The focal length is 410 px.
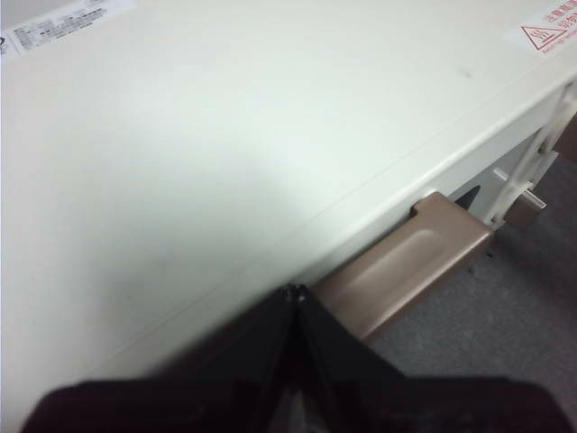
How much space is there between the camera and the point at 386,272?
0.478ft

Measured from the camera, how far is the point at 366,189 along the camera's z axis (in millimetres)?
152

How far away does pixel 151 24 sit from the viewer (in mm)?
220

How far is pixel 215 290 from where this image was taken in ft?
0.44

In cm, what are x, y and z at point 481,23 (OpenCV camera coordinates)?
(9.0, -9.3, 19.9)

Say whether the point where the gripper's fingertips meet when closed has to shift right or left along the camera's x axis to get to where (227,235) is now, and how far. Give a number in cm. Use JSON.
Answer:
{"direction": "left", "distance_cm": 2.5}

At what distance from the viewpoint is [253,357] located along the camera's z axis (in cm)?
8.6

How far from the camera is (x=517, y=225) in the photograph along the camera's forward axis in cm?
29.9

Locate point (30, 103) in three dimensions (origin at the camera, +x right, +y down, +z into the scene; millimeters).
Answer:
(-125, -54, 194)

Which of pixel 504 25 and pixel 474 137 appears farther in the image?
pixel 504 25

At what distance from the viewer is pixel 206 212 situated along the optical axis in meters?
0.15

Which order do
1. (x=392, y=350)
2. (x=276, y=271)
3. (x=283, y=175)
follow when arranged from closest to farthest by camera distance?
(x=276, y=271) → (x=283, y=175) → (x=392, y=350)

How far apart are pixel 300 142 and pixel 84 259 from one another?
0.301 feet

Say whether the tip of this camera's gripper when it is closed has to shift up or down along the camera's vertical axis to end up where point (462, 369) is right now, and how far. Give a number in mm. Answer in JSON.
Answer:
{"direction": "down", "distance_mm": 85}

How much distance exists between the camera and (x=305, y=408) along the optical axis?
0.358ft

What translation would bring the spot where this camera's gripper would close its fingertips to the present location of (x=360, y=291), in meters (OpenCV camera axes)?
(0.022, -0.004, 0.019)

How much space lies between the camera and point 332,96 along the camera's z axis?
18.0 cm

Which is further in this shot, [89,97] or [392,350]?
[392,350]

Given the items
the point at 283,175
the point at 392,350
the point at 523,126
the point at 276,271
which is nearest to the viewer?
the point at 276,271

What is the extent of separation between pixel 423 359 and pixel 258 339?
257mm

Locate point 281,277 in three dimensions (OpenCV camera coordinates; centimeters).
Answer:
(-0.5, 2.0, 13.6)

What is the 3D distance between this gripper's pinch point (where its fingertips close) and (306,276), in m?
0.02

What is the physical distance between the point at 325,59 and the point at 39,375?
168 mm

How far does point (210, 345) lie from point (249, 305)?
18 millimetres

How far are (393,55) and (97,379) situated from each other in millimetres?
175

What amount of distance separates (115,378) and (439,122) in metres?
0.15

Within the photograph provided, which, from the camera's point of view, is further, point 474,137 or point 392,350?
point 392,350
